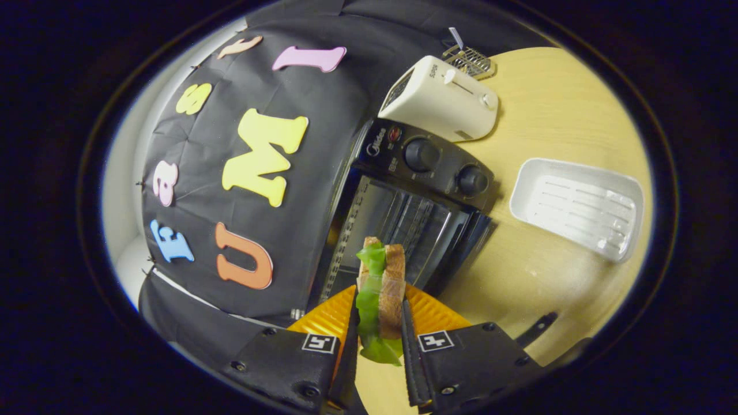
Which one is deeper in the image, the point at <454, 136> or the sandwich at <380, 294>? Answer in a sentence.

As for the sandwich at <380, 294> and the point at <454, 136>, the farther away is the point at <454, 136>.

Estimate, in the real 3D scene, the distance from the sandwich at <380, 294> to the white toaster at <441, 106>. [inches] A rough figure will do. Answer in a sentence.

Measured point to point, the sandwich at <380, 294> and the white toaster at <441, 106> are 11 in apart.

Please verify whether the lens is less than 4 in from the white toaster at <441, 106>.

No

